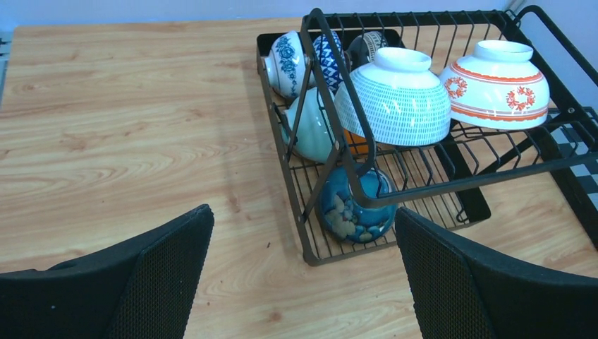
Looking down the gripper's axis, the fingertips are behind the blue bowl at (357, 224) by 0.13 metres.
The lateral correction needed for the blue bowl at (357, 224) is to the right.
